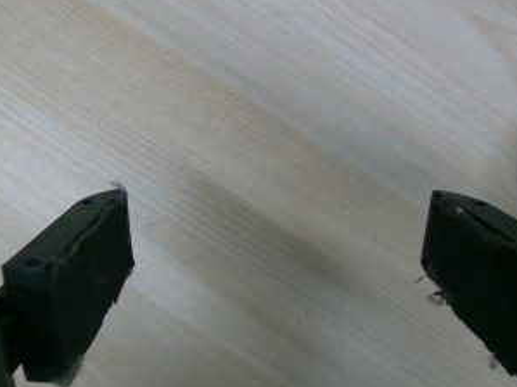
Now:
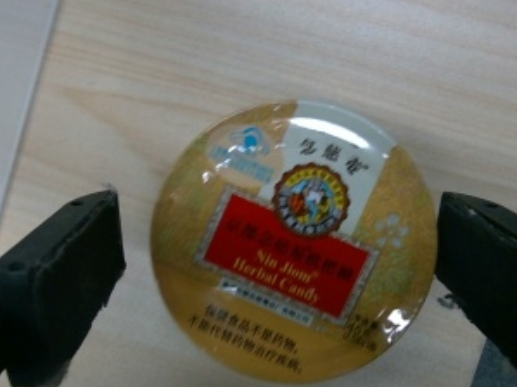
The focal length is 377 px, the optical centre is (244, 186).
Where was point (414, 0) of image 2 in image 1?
out of view
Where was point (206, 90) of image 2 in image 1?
out of view
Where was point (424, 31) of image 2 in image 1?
out of view
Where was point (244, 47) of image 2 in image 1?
out of view
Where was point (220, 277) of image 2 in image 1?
out of view
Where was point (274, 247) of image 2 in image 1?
out of view
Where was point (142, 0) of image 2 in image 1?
out of view
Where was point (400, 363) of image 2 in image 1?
out of view
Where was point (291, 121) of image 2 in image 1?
out of view
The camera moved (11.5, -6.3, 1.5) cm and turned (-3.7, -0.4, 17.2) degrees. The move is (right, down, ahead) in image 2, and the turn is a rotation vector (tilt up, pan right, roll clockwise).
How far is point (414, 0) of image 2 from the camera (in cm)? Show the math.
Same point in image 1: out of view, so can't triangulate
Depth by eye ≈ 11.0 cm
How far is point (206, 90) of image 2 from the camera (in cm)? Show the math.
Same point in image 1: out of view, so can't triangulate
Depth by eye ≈ 11.3 cm
